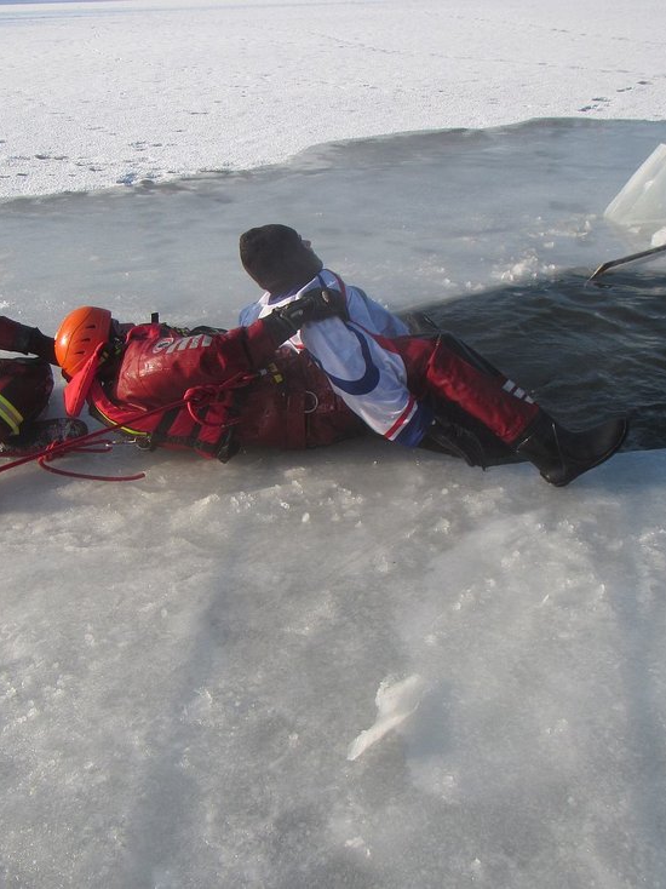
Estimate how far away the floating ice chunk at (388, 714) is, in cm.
175.2
